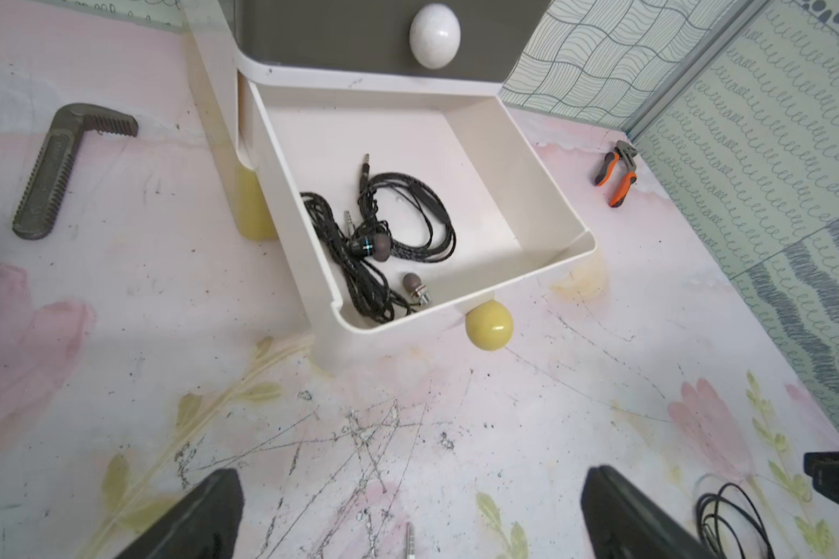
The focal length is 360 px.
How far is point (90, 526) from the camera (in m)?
0.187
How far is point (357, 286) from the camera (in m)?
0.216
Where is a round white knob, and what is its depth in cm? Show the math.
Location: (435, 33)
Endpoints: (409, 36), (460, 36)
Apparent span = 460 - 409 = 51 px
Real span: about 2.8 cm
Depth = focal length * real span / apparent span = 360 * 2.8 / 51 = 19.8 cm
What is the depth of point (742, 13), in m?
0.601
